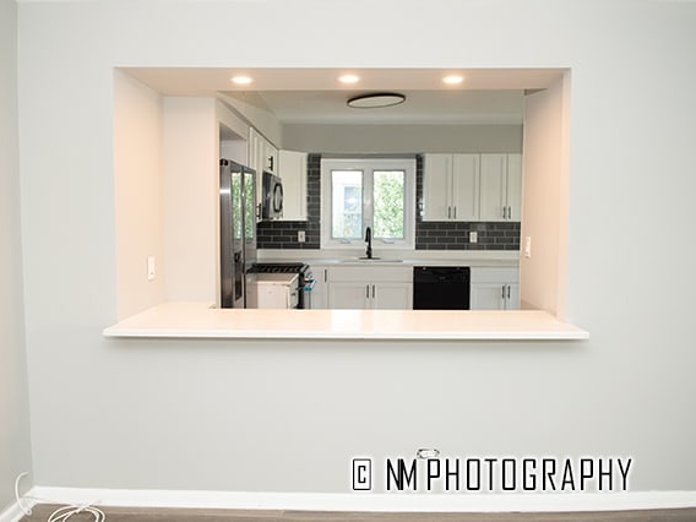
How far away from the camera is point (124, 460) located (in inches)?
102

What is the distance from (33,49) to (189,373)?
63.9 inches

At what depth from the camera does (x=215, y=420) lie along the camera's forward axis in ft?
8.37

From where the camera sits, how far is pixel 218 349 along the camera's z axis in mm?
2527

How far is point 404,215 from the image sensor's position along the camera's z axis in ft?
21.2

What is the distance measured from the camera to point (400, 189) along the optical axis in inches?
254

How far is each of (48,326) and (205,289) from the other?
0.91 meters

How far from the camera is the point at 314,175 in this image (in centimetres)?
642

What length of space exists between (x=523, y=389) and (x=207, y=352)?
4.85 ft

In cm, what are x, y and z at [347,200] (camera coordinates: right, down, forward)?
(-1, -72, 648)

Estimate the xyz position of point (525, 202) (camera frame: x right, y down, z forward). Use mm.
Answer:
(1016, -334, 3132)

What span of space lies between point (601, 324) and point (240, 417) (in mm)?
1736

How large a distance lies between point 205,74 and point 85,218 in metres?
0.87

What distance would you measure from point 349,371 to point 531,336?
2.70 ft

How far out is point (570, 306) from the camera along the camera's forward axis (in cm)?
254

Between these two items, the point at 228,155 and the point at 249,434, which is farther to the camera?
the point at 228,155

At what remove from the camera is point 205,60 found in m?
2.45

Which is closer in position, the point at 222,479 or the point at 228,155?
the point at 222,479

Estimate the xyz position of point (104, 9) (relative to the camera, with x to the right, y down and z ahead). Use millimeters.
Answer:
(-1099, -1138, 2451)

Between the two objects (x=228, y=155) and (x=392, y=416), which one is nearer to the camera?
(x=392, y=416)

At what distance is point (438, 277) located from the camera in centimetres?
594
